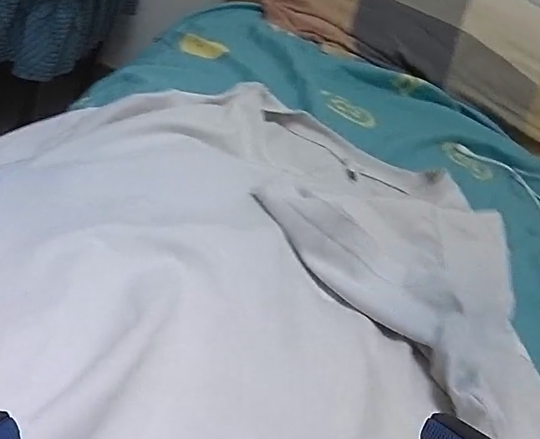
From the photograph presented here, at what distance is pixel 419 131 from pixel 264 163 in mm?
339

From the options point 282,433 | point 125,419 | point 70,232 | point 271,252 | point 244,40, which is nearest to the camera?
point 125,419

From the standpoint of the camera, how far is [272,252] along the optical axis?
1.332ft

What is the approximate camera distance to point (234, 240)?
396 mm

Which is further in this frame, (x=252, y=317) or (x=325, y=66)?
(x=325, y=66)

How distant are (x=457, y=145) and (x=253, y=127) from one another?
1.300 ft

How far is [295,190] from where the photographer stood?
456mm

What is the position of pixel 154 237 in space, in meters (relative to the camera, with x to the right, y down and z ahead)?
(-0.068, 0.011, 0.363)

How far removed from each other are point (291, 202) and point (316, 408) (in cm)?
16.4

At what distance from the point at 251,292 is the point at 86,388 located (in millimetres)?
135

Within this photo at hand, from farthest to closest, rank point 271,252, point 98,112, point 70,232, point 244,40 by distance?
point 244,40 → point 98,112 → point 271,252 → point 70,232

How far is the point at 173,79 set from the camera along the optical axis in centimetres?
61.5

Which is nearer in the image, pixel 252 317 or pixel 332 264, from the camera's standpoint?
pixel 252 317

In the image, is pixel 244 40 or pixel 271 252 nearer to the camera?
pixel 271 252

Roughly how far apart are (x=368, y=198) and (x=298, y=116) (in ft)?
0.400

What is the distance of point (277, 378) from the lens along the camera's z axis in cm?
31.9

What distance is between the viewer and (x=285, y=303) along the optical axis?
373 mm

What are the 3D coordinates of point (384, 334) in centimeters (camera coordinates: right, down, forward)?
(7.4, 7.3, 39.3)

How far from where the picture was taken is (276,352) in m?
0.334

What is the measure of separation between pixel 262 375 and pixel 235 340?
24 mm

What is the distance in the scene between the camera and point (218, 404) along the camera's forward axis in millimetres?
287

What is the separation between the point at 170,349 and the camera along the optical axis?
30.0 centimetres

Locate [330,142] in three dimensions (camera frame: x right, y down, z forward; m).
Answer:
(0.059, -0.075, 0.602)
